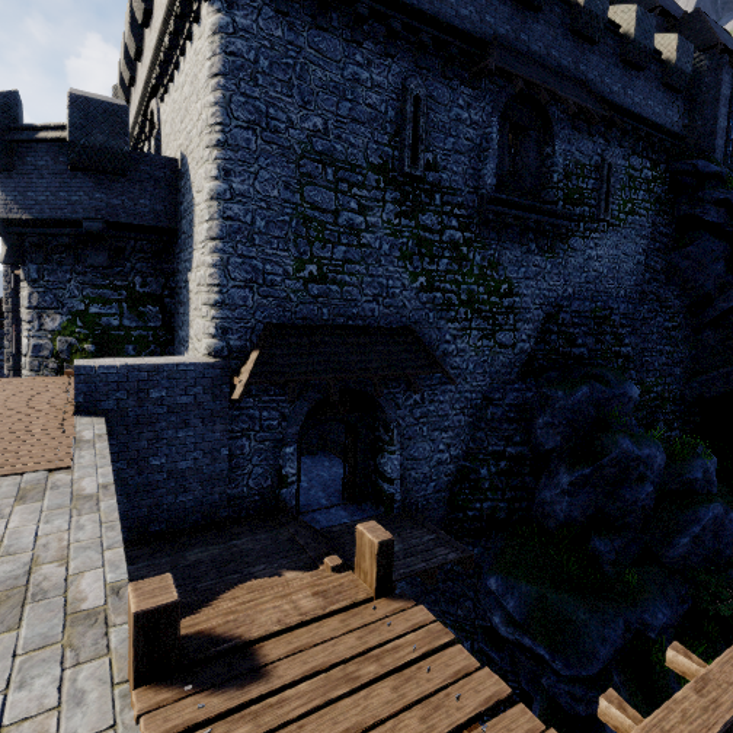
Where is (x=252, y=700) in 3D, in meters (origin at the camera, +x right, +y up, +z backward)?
(-0.67, -1.99, -2.97)

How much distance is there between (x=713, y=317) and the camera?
66.9 ft

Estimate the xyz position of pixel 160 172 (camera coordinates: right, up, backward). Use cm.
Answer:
(-600, 576, -1381)

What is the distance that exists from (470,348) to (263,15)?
34.4ft

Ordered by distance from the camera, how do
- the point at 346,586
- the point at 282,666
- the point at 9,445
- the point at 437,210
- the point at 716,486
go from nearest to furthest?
the point at 282,666
the point at 346,586
the point at 9,445
the point at 437,210
the point at 716,486

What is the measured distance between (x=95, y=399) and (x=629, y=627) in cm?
1389

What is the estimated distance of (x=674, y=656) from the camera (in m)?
3.36

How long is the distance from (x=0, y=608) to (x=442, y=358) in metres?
11.9

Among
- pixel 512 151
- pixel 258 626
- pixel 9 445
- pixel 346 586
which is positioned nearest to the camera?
pixel 258 626

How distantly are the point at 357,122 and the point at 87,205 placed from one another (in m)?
7.78

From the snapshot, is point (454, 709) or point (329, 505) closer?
point (454, 709)

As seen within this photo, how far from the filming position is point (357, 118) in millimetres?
11872

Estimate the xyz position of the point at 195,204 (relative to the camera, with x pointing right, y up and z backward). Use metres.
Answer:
(-4.28, 4.15, -11.89)

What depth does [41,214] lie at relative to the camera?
13591 millimetres

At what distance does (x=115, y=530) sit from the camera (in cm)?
528

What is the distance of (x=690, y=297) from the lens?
20396 mm

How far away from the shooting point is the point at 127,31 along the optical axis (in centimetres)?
1808

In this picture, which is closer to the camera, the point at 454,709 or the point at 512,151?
the point at 454,709

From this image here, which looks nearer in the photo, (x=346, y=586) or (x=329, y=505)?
(x=346, y=586)

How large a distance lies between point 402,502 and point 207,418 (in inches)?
258

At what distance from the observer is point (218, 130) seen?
1047 cm

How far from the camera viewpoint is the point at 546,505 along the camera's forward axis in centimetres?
1427

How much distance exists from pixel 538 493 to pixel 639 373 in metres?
8.52
